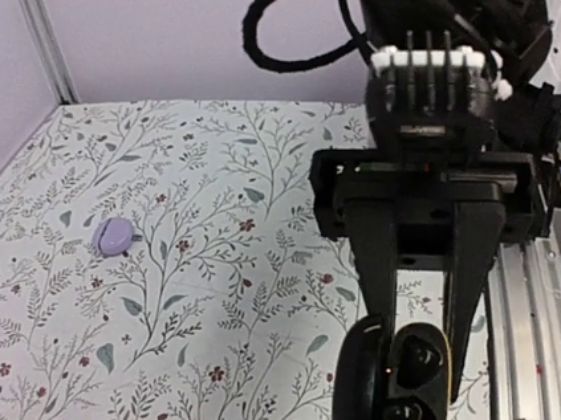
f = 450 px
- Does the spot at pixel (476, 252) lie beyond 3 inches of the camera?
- yep
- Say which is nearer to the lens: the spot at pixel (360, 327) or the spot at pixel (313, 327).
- the spot at pixel (360, 327)
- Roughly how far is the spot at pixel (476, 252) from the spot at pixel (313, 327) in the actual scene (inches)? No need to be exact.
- 10 inches
